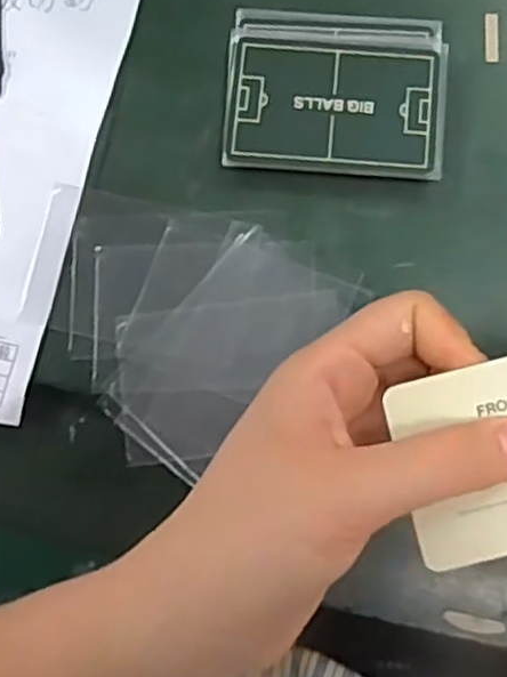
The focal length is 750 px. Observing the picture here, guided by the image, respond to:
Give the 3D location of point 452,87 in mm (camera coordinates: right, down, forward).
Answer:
(84, -107, 303)

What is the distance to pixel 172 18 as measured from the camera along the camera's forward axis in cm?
31.8

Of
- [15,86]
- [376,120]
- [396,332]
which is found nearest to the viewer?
[396,332]

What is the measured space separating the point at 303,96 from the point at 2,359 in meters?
0.160

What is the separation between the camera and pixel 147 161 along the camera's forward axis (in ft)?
1.030

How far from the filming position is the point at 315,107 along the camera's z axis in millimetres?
298

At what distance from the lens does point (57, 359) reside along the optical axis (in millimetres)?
316

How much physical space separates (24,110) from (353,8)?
14.7 centimetres

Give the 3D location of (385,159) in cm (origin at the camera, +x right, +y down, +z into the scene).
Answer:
(5.3, -7.3, 29.5)

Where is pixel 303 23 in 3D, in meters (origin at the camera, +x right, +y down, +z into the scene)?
(0.021, -0.135, 0.310)

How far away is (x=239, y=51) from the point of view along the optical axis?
0.999 ft

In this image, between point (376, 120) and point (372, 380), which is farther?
point (376, 120)

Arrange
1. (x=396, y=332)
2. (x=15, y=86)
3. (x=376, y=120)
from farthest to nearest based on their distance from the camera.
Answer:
1. (x=15, y=86)
2. (x=376, y=120)
3. (x=396, y=332)

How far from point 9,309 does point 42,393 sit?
36mm

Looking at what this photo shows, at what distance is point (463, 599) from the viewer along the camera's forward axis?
303 mm

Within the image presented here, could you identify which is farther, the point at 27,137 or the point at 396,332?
the point at 27,137

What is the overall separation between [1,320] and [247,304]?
98mm

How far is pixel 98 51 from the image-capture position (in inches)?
12.65

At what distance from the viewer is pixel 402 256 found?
300 mm

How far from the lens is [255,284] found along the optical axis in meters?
0.308

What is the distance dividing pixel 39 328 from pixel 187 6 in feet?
0.488

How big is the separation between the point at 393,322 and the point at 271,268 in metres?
0.091
